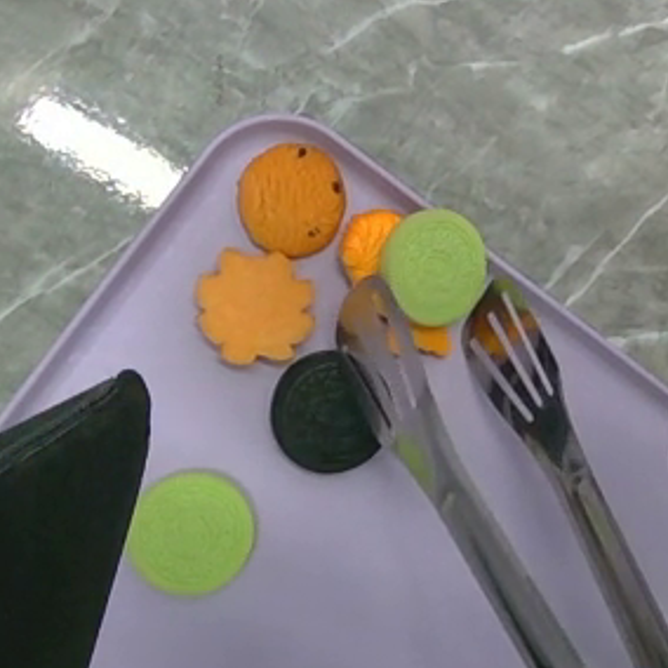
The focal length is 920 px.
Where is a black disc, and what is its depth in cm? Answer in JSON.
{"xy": [318, 424], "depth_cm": 34.2}
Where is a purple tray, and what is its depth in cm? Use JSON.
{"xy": [356, 640], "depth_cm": 35.4}
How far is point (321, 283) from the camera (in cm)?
35.6
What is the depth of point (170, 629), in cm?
33.4
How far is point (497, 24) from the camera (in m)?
0.387
